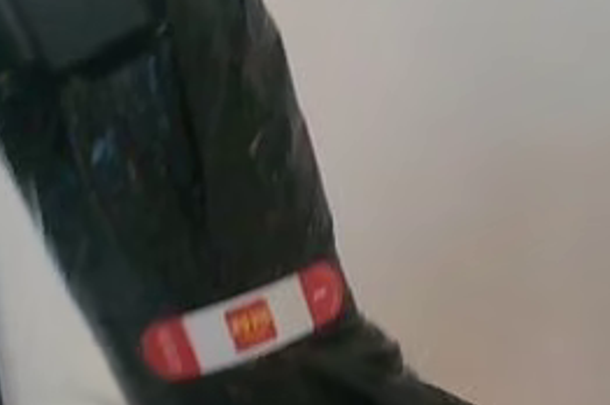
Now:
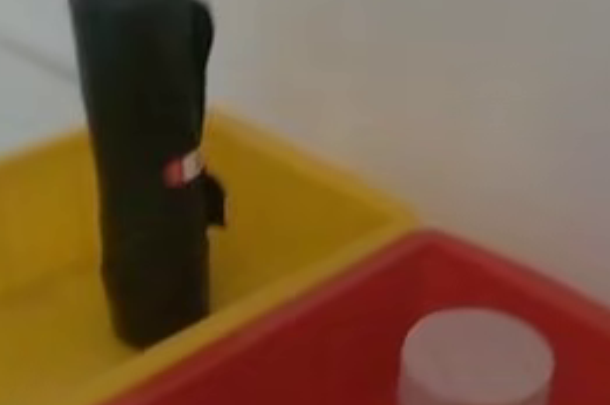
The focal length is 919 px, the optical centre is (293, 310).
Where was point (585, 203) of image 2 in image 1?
out of view
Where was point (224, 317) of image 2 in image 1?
out of view
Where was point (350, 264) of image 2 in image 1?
out of view
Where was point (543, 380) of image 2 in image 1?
out of view
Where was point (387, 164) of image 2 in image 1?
out of view
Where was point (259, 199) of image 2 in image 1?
out of view
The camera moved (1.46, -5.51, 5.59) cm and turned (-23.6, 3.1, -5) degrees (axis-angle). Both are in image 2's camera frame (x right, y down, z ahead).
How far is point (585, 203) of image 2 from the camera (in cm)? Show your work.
Same point in image 1: out of view, so can't triangulate
Depth ≈ 40.9 cm
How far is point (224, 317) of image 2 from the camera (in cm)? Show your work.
Same point in image 1: out of view, so can't triangulate
Depth ≈ 33.9 cm
